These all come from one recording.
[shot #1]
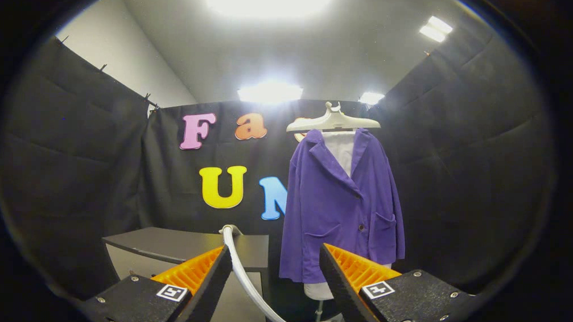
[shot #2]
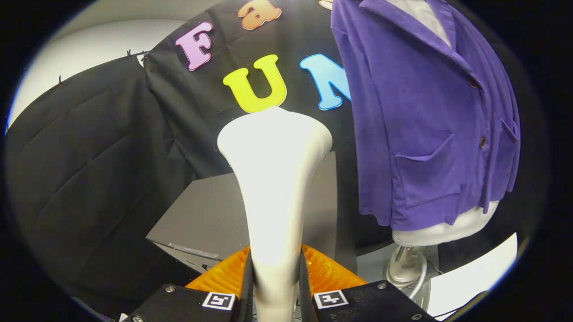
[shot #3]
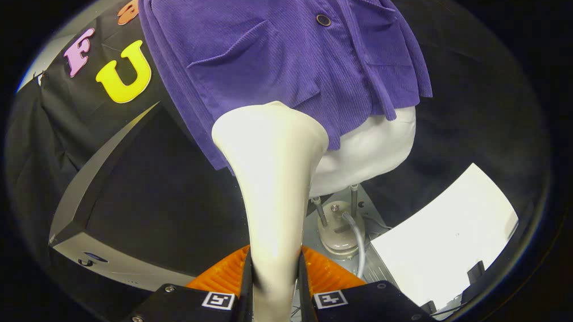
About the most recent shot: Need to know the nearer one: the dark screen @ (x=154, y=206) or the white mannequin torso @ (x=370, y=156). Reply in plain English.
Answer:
The dark screen is the nearer one.
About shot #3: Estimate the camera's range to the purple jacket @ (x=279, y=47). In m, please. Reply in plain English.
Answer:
I'd estimate 0.190 meters.
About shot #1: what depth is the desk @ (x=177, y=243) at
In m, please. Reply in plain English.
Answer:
Roughly 0.457 meters from the viewpoint.
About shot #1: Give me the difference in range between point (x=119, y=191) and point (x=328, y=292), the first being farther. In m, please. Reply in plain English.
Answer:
It's 0.313 meters deeper.
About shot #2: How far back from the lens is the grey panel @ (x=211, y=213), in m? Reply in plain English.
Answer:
About 0.427 meters from the camera.
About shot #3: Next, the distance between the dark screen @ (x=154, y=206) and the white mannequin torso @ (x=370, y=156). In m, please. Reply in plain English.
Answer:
It's about 0.357 meters.
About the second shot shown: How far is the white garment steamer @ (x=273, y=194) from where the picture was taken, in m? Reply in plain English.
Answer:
0.122 meters.
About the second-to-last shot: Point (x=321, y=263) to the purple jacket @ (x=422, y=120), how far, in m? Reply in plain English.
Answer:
The distance is about 0.288 meters.
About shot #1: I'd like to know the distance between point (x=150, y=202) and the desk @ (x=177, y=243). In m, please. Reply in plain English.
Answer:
Roughly 0.753 meters in a straight line.
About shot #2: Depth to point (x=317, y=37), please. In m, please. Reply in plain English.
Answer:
Estimated at 0.677 meters.
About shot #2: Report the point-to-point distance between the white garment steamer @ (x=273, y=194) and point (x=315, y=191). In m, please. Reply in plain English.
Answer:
Somewhere around 0.258 meters.
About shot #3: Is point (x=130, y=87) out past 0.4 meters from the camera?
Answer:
yes
